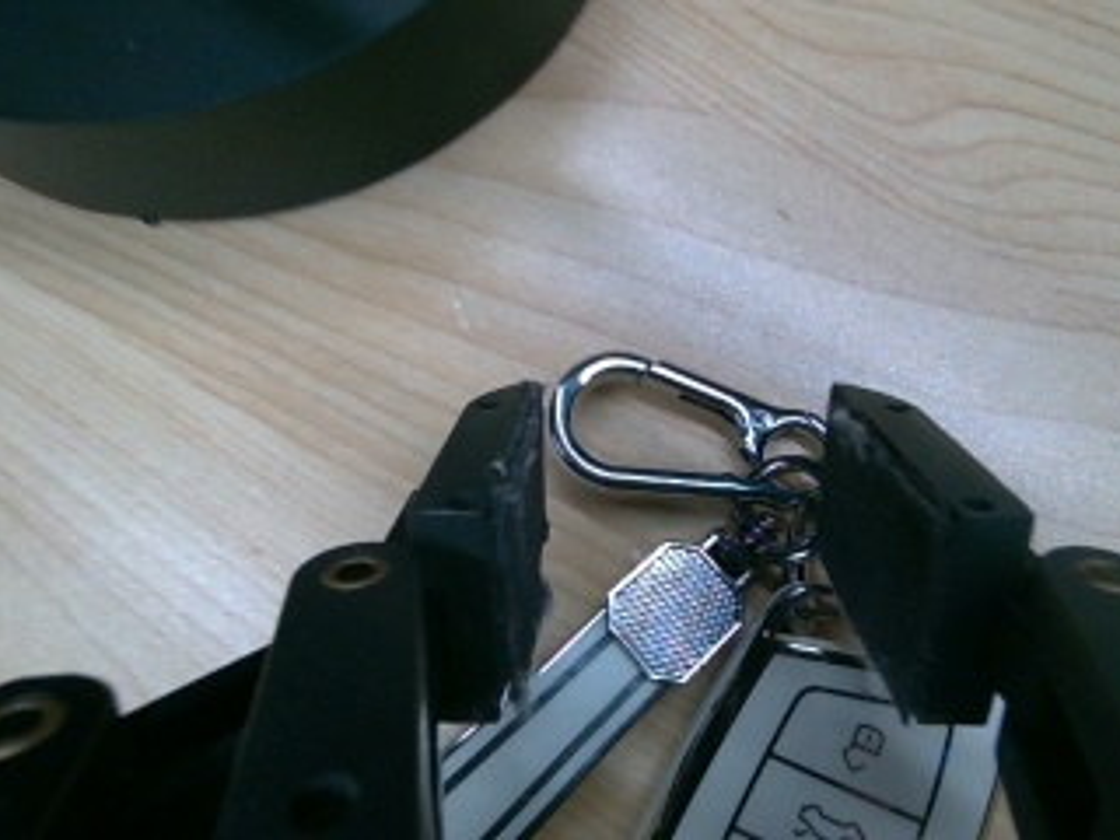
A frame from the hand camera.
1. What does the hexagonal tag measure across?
1.7 centimeters
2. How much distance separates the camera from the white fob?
10.1 centimeters
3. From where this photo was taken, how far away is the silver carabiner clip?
12.3 centimeters
